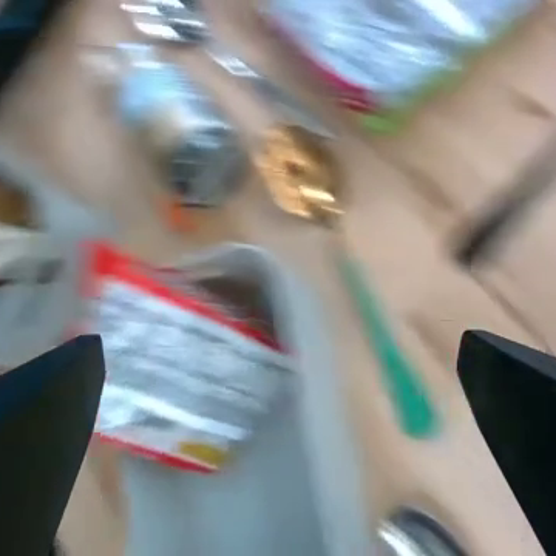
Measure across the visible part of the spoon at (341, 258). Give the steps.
Real size ≈ 20.0 cm
Edges: (278, 125), (425, 436)
Apparent size = √((425 − 278)² + (436 − 125)²) = 344 px
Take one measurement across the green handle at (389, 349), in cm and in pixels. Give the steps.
Real size ≈ 10.7 cm
Edges: (354, 261), (424, 436)
Apparent size = √((424 − 354)² + (436 − 261)²) = 188 px
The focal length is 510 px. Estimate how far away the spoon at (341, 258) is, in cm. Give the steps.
Depth = focal length × real size / apparent size = 510 × 20.0 / 344 = 29.7 cm
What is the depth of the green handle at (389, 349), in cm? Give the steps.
Depth = focal length × real size / apparent size = 510 × 10.7 / 188 = 29.0 cm
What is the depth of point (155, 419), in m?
0.281
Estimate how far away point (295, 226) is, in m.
0.330
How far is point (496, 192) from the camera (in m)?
0.275
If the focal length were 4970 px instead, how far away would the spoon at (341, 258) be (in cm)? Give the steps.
Depth = focal length × real size / apparent size = 4970 × 20.0 / 344 = 289.0 cm
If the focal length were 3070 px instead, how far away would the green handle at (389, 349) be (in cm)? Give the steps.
Depth = focal length × real size / apparent size = 3070 × 10.7 / 188 = 174.7 cm
